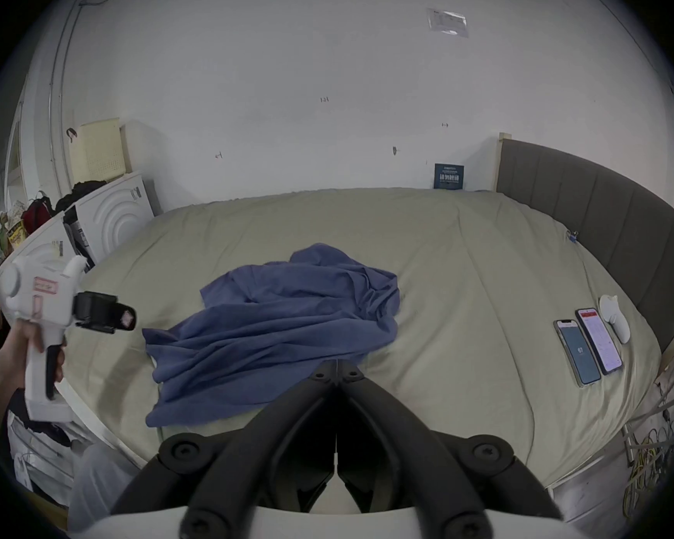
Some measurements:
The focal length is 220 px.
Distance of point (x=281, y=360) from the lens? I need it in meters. 0.26 meters from the camera.
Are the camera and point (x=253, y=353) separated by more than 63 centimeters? no
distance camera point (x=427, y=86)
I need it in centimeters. 78 centimeters from the camera.
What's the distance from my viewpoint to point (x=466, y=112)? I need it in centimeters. It's about 82 centimeters away.
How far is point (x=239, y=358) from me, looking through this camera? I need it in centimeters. Somewhere near 25 centimeters.
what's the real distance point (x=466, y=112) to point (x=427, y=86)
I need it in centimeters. Estimated: 25 centimeters.
